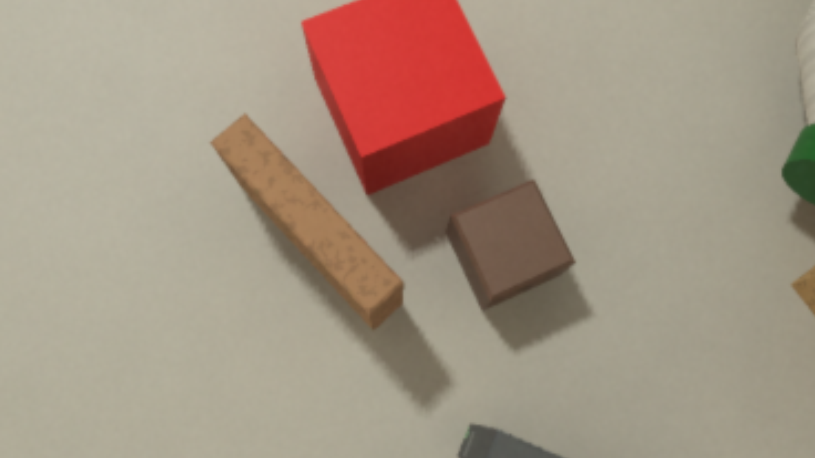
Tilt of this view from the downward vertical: 12 degrees
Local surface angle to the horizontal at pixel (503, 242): 0 degrees
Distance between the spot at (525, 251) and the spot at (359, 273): 2.0 inches
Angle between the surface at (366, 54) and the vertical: 90 degrees
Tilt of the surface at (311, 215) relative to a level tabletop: 0 degrees
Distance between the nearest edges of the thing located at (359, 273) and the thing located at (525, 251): 0.8 inches
